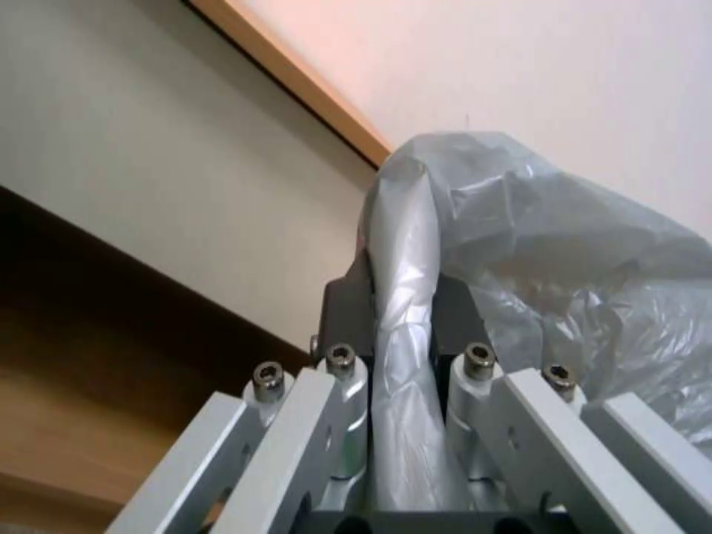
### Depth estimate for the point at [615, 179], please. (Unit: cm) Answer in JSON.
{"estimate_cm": 74.5}

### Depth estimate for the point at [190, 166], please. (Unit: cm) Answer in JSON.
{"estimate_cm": 26.2}

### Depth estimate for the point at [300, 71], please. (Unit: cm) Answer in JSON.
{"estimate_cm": 23.8}

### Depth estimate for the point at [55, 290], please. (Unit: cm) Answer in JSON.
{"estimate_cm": 49.1}

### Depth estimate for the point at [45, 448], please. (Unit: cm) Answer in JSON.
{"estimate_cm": 36.4}

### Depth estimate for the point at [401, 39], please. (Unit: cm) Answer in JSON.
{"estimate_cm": 57.6}

